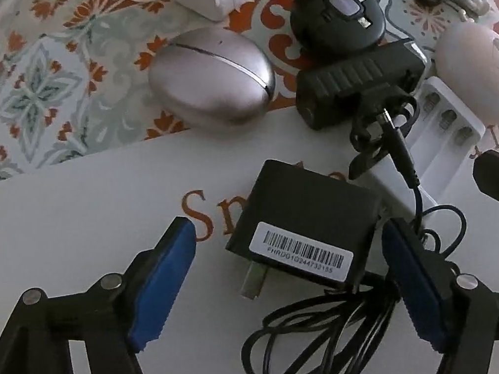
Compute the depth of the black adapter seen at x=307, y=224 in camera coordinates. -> 0.112 m
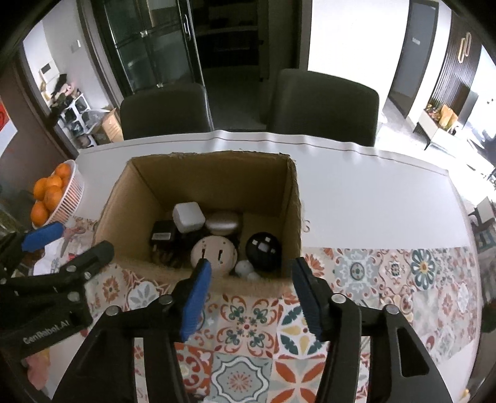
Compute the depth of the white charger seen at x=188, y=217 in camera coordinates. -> 0.295 m
